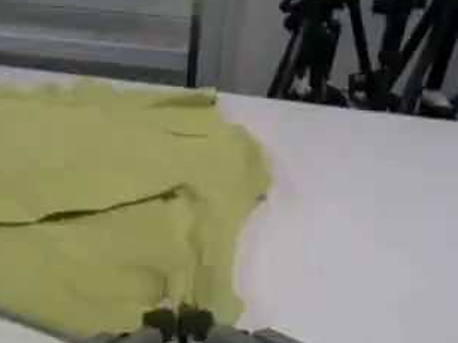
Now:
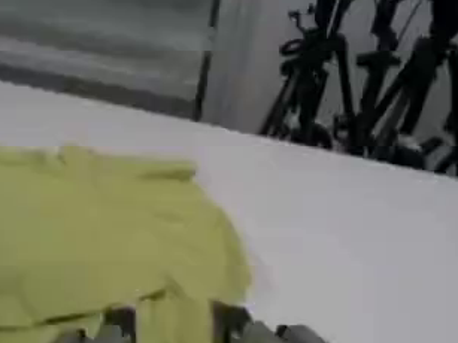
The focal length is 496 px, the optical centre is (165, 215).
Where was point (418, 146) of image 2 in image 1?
[447, 103]
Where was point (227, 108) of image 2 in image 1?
[225, 79]
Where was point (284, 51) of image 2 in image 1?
[285, 7]
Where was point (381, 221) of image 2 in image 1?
[457, 198]
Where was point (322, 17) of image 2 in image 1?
out of view
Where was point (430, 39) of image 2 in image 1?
out of view
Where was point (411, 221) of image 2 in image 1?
out of view
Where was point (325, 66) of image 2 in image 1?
[337, 15]
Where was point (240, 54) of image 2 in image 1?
[235, 18]
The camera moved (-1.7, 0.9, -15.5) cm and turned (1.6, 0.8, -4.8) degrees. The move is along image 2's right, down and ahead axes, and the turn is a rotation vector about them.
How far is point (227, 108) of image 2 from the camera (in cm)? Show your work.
Same point in image 1: (225, 79)
Lens distortion: small
Without the rotation = (225, 79) rotated by (-1.6, -0.8, 4.8) degrees = (228, 99)
Disparity in y = 99 − 108 = -9 px, too small to triangulate
Depth ≈ 165.9 cm
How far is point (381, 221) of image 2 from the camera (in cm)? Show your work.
Same point in image 1: (457, 198)
Lens distortion: small
Without the rotation = (457, 198) rotated by (-1.6, -0.8, 4.8) degrees = (448, 236)
Disparity in x = 448 − 381 = 67 px
Pixels from centre = 448 − 165 = 283 px
Depth = (focal length × move right − pixels from centre × move ahead) / disparity = (496 × (-1.7) − 283 × (-15.5)) / 67 = (-843.2 − (-4386.5)) / 67 = 3543.3 / 67 = 52.9 cm
